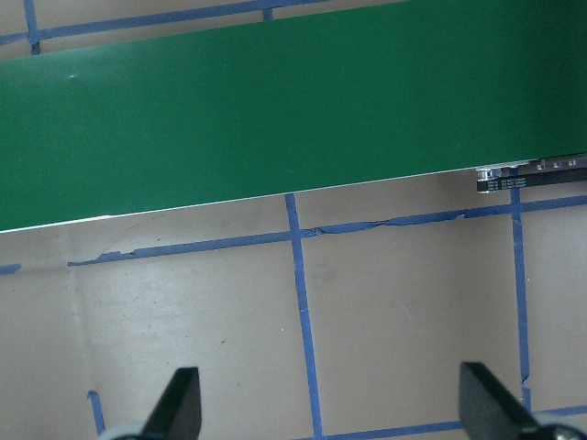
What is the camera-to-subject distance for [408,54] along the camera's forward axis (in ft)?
1.208

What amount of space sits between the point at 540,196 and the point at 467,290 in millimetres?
126

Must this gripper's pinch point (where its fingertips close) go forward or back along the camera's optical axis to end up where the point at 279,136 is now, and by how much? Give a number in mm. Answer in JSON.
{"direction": "forward", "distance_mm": 215}

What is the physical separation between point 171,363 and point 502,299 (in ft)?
1.220

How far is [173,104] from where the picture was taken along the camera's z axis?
0.374 m

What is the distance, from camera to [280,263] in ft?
1.518

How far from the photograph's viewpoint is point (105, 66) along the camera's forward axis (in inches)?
14.57

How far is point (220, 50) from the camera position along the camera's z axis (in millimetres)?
368

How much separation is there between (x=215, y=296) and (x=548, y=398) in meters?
0.393

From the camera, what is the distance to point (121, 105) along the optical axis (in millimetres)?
374

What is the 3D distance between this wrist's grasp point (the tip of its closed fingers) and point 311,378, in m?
0.340

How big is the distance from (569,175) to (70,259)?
0.507 metres

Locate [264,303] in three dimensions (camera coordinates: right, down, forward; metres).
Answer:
(-0.034, 0.092, 0.468)

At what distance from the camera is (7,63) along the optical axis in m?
0.371

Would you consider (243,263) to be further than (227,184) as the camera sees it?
Yes

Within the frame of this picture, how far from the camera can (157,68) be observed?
1.215ft

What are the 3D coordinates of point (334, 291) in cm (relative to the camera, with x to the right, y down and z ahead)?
(4.2, 7.9, 46.6)

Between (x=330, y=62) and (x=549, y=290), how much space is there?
1.117 ft

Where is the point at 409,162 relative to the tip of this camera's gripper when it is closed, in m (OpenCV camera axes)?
(0.088, -0.108, 0.214)

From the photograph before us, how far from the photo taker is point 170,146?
0.377 meters

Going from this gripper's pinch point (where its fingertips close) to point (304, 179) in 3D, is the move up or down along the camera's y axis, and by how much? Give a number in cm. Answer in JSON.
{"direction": "up", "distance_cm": 9.4}

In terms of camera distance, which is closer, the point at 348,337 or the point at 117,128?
the point at 117,128

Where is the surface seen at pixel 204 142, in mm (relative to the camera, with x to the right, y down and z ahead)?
(-81, -68, 376)

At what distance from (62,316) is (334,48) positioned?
0.401 m

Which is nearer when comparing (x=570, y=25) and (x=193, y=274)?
(x=570, y=25)
